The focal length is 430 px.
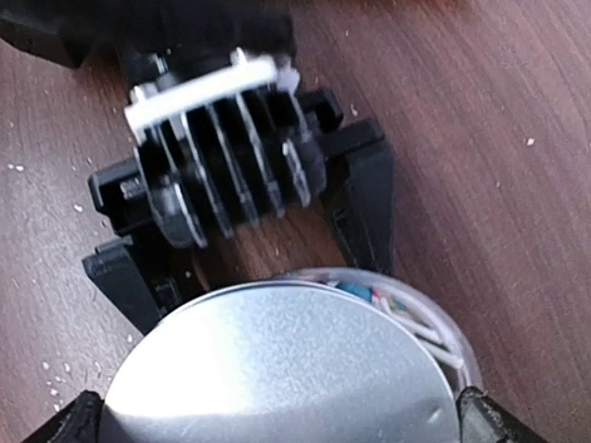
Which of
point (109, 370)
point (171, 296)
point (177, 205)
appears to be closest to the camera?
point (177, 205)

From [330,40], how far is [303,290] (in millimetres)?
195

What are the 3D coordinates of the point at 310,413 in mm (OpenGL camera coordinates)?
(3, -40, -82)

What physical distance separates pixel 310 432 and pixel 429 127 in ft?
0.629

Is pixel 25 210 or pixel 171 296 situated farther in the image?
pixel 25 210

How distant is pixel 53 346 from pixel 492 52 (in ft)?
1.042

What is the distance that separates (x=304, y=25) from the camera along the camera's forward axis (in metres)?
0.241

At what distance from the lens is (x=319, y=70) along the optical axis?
234 millimetres

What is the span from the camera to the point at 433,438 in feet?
0.272

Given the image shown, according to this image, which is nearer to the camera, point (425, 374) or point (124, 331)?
point (425, 374)

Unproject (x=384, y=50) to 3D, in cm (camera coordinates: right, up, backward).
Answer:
(5.5, 10.2, -24.0)

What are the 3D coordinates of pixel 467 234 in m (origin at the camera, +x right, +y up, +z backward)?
(0.093, -0.008, -0.218)

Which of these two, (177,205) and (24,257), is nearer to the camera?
(177,205)

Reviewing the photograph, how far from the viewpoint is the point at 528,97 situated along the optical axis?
239 mm

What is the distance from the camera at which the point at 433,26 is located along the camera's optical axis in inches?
9.67

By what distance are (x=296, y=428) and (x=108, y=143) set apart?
0.637 feet

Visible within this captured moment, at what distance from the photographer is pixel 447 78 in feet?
0.780

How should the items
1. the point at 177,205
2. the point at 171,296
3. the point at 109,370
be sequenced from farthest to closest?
the point at 109,370, the point at 171,296, the point at 177,205

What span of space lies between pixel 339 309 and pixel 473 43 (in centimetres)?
23.2

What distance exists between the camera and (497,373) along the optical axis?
203mm

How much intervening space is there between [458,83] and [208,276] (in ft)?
0.600

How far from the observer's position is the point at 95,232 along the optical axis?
0.209 meters

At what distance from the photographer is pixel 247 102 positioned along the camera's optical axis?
0.083 m
